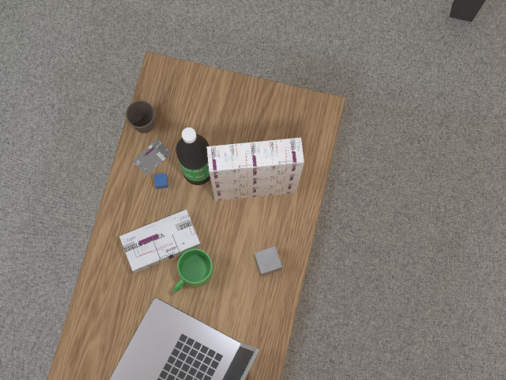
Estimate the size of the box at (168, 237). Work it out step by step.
Physical span ≈ 17.2 cm
Opposite edges: (126, 254), (193, 227)
Span in the image = √((193 - 126)² + (254 - 227)²) = 72 px
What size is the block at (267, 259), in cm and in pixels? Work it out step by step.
Physical span ≈ 5.8 cm
Opposite edges: (264, 249), (272, 273)
Span in the image = √((272 - 264)² + (273 - 249)²) = 25 px
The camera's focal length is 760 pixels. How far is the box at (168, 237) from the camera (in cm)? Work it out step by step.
Distance from the camera = focal length · physical span / span in the image = 760 · 17.2 / 72 = 181.6 cm
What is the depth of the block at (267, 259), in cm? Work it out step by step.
Distance from the camera = focal length · physical span / span in the image = 760 · 5.8 / 25 = 176.3 cm
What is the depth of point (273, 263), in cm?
179.4
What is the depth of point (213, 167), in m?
1.605
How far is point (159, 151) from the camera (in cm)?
191.1
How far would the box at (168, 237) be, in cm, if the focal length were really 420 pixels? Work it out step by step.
Distance from the camera = focal length · physical span / span in the image = 420 · 17.2 / 72 = 100.3 cm
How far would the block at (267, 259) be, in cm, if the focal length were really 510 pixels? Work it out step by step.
Distance from the camera = focal length · physical span / span in the image = 510 · 5.8 / 25 = 118.3 cm
